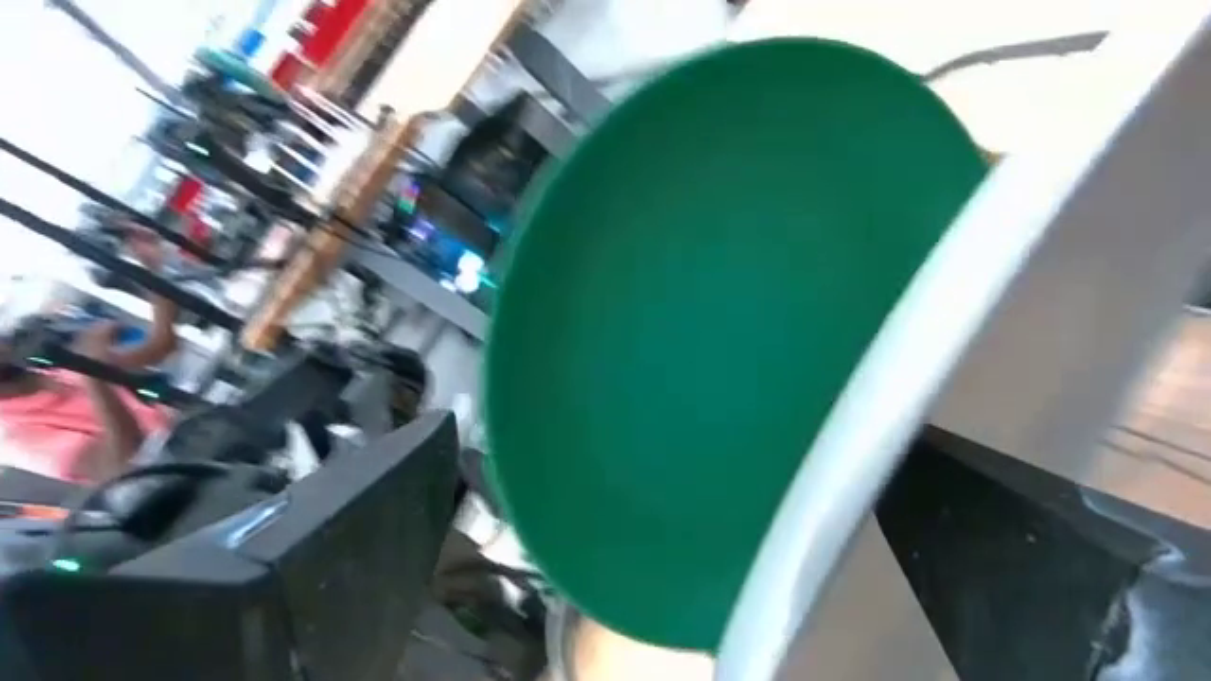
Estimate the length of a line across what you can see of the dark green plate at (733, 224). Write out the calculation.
Actual span ≈ 22.1 cm
Edge pixels: (541, 568), (839, 43)
Apparent span = √((839 − 541)² + (568 − 43)²) = 604 px
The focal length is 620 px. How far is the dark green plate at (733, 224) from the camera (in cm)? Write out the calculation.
Depth = focal length × actual span ÷ apparent span = 620 × 22.1 ÷ 604 = 22.7 cm
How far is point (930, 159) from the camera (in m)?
0.234
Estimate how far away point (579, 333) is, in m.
0.217
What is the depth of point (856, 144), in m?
0.226
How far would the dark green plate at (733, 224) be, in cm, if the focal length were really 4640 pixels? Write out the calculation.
Depth = focal length × actual span ÷ apparent span = 4640 × 22.1 ÷ 604 = 169.8 cm
